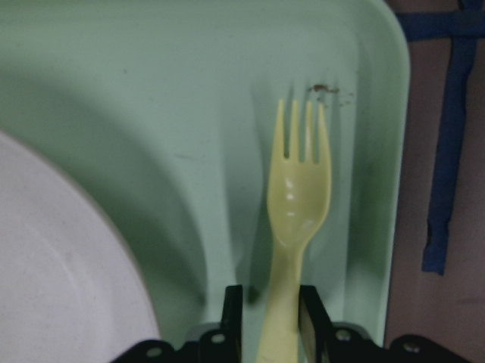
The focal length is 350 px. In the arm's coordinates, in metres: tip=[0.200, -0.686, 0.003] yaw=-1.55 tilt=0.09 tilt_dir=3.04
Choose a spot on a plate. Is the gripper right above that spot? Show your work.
Plate: at (74, 302)
Where the gripper would land: (270, 309)
Error right in the image ≈ -0.090 m
Error up in the image ≈ 0.005 m
Image right, in the arm's axes = (cos(yaw), sin(yaw)) = (cos(-1.55), sin(-1.55)) = (0.021, -1.000)
Image up, in the arm's axes = (-sin(yaw), cos(yaw)) = (1.000, 0.021)
Move = error right · image right + error up · image up = -0.090 · (0.021, -1.000) + 0.005 · (1.000, 0.021) = (0.003, 0.090) m
Goal = tip + move = (0.200, -0.686) + (0.003, 0.090) = (0.203, -0.596) m
Distance to move = √(0.003² + 0.090²) = 0.090 m
Lined up (within 0.02 m)? 0.090 ≥ 0.02, so no
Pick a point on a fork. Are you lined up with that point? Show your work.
Fork: at (300, 183)
Where the gripper would land: (270, 309)
Error right in the image ≈ 0.012 m
Error up in the image ≈ 0.060 m
Image right, in the arm's axes = (cos(yaw), sin(yaw)) = (cos(-1.55), sin(-1.55)) = (0.021, -1.000)
Image up, in the arm's axes = (-sin(yaw), cos(yaw)) = (1.000, 0.021)
Move = error right · image right + error up · image up = 0.012 · (0.021, -1.000) + 0.060 · (1.000, 0.021) = (0.060, -0.011) m
Goal = tip + move = (0.200, -0.686) + (0.060, -0.011) = (0.260, -0.697) m
Distance to move = √(0.060² + (-0.011)²) = 0.061 m
Lined up (within 0.02 m)? 0.061 ≥ 0.02, so no
